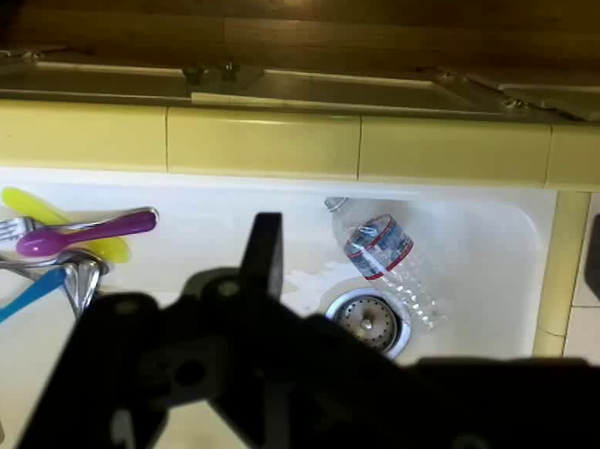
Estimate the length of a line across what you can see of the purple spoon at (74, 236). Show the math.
Real size ≈ 16.2 cm
Opposite edges: (16, 247), (155, 223)
Size in the image = √((155 - 16)² + (247 - 223)²) = 141 px
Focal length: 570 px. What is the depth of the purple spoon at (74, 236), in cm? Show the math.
Distance = focal length · real size / size in the image = 570 · 16.2 / 141 = 65.5 cm
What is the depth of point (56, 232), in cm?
65.9
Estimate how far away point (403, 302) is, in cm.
68.1
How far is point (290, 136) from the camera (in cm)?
45.7
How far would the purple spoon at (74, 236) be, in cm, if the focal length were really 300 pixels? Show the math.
Distance = focal length · real size / size in the image = 300 · 16.2 / 141 = 34.5 cm
